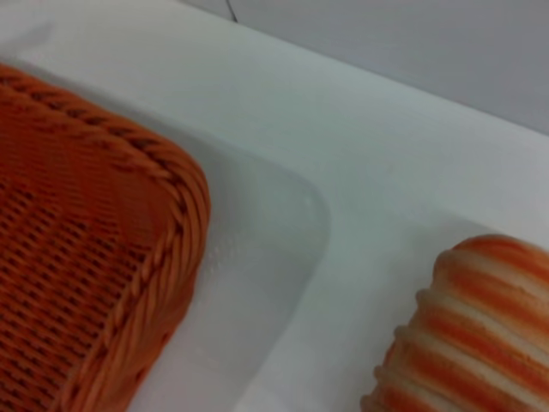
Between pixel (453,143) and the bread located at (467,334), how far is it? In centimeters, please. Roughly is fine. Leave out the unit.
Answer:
12
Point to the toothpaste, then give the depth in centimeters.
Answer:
not in the image
